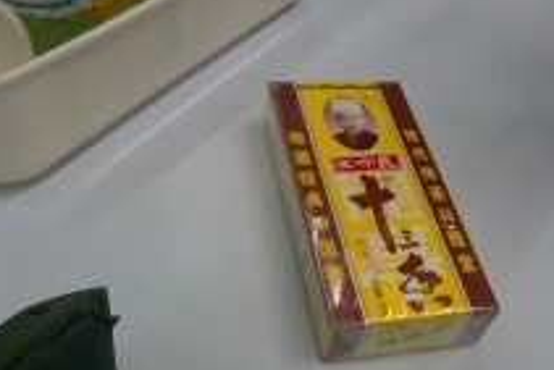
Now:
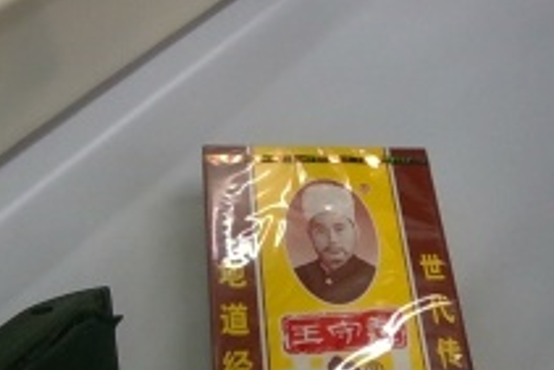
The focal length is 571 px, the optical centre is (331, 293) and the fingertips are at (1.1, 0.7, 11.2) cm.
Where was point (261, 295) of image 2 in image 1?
[315, 147]
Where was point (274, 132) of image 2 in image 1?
[309, 78]
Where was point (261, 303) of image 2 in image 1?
[316, 150]
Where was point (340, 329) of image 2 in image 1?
[362, 162]
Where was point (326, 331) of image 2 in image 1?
[355, 163]
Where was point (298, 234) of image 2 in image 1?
[331, 120]
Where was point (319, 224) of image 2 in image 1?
[342, 116]
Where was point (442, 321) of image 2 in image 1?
[421, 159]
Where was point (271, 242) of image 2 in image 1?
[316, 124]
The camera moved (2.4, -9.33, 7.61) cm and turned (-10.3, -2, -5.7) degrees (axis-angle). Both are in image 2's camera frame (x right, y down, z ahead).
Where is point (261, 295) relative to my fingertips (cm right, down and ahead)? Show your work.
Same point in image 1: (315, 147)
Lens distortion: small
With the camera's turn undone = (315, 147) rotated by (10.3, 2, 5.7) degrees = (355, 31)
Shift in y = 31 - 295 = -264 px
Pixels from centre = 31 - 293 = -262 px
Depth = (focal length * move down - pixels from centre * move ahead) / shift = (571 * (-9.33) - (-262) * 7.61) / (-264) = (-5327.43 - (-1993.82)) / (-264) = -3333.61 / (-264) = 12.6 cm
Right of the camera = (x - centre x) * depth / focal length = (261 - 331) * 12.6 / 571 = -1.5 cm
Down from the camera = (y - centre y) * depth / focal length = (295 - 293) * 12.6 / 571 = 0.0 cm
Offset = (right, down, depth) - fingertips = (-1.5, 0.0, 12.6) - (1.1, 0.7, 11.2) = (-2.6, -0.7, 1.4) cm
Would closing now pinch that exact spot? no
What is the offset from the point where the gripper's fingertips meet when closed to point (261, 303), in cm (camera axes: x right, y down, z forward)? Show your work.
Same point in image 1: (316, 150)
Lens distortion: small
With the camera's turn undone = (316, 150) rotated by (10.3, 2, 5.7) degrees = (356, 35)
Shift in y = 35 - 303 = -268 px
Pixels from centre = 35 - 293 = -258 px
Depth = (focal length * move down - pixels from centre * move ahead) / shift = (571 * (-9.33) - (-258) * 7.61) / (-268) = (-5327.43 - (-1963.38)) / (-268) = -3364.05 / (-268) = 12.6 cm
Right of the camera = (x - centre x) * depth / focal length = (261 - 331) * 12.6 / 571 = -1.5 cm
Down from the camera = (y - centre y) * depth / focal length = (303 - 293) * 12.6 / 571 = 0.2 cm
Offset = (right, down, depth) - fingertips = (-1.5, 0.2, 12.6) - (1.1, 0.7, 11.2) = (-2.6, -0.5, 1.4) cm
Would closing now pinch that exact spot? maybe
